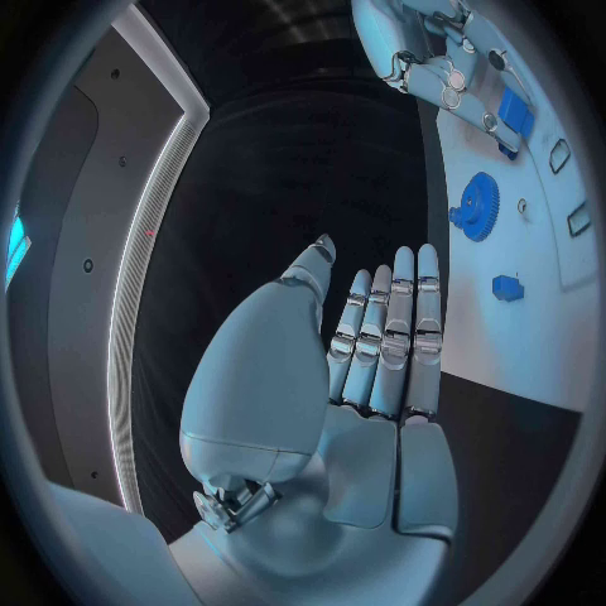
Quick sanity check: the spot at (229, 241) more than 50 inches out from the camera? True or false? false
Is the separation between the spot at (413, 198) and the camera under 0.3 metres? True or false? false
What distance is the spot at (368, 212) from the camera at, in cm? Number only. 58.9
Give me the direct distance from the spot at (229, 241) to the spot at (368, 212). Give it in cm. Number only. 61.6
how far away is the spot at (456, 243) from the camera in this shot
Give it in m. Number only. 0.173
